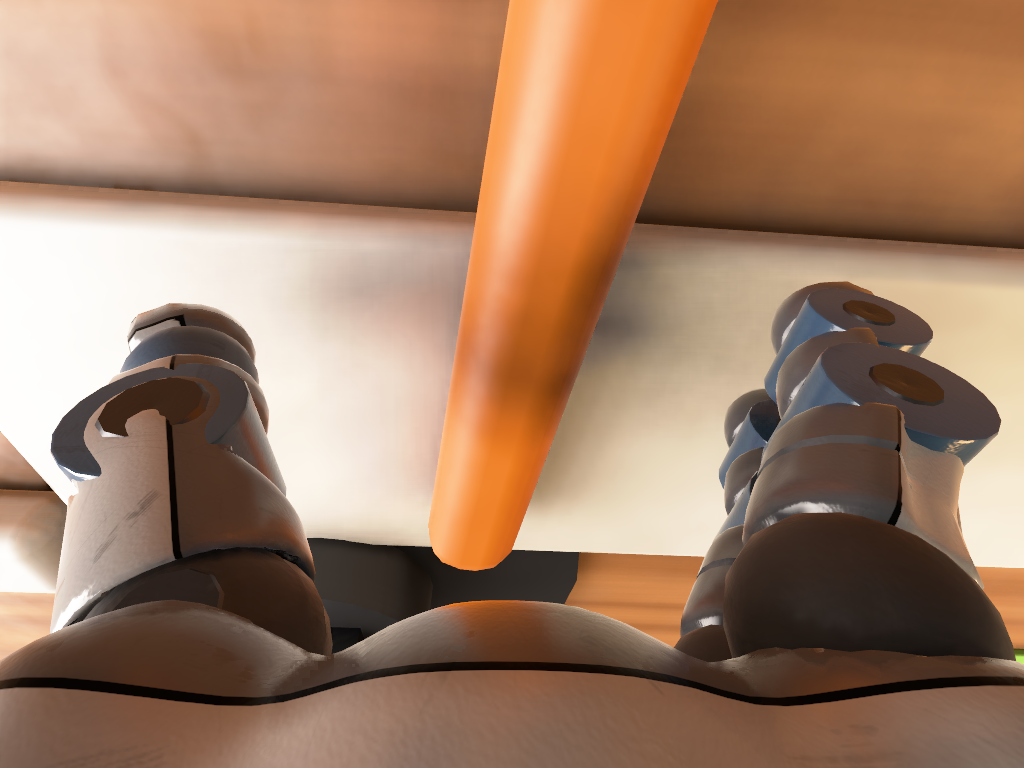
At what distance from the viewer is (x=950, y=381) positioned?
70 mm

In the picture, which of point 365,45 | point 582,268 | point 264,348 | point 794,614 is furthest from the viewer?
point 264,348

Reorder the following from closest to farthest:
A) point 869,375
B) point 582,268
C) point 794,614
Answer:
point 794,614
point 869,375
point 582,268

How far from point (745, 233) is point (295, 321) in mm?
138

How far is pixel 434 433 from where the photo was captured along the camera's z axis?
6.73 inches

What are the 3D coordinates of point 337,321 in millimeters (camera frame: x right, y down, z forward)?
(-53, -19, 140)

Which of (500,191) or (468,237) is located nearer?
(500,191)

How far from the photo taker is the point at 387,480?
7.41 inches

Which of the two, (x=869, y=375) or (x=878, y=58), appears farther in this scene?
(x=878, y=58)

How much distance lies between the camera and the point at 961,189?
0.137m

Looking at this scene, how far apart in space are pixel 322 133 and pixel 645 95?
0.308ft

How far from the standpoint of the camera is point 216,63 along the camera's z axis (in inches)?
4.63

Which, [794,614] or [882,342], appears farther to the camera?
[882,342]

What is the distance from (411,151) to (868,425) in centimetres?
12.6

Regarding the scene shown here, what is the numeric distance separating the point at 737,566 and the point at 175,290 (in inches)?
6.14

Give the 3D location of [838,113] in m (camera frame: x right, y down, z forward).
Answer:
(0.089, -0.074, 0.125)

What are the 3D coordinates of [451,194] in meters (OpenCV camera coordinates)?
(-0.018, -0.057, 0.138)

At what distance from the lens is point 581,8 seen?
2.68 inches

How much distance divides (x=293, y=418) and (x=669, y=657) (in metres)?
0.158

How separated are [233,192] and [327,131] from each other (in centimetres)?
3.6

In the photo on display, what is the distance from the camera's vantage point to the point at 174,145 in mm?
130

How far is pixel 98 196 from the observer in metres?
0.125

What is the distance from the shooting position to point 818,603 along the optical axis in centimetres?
4.4
